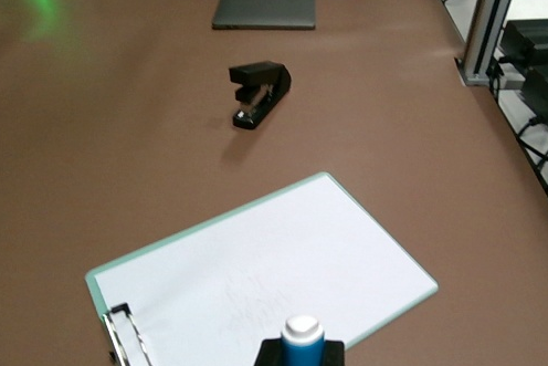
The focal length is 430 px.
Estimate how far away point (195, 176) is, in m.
0.56
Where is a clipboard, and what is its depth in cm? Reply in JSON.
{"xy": [213, 289], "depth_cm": 44.2}
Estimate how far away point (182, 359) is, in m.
0.39
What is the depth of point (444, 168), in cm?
59.5
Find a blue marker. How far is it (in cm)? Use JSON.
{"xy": [302, 333], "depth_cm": 14.9}
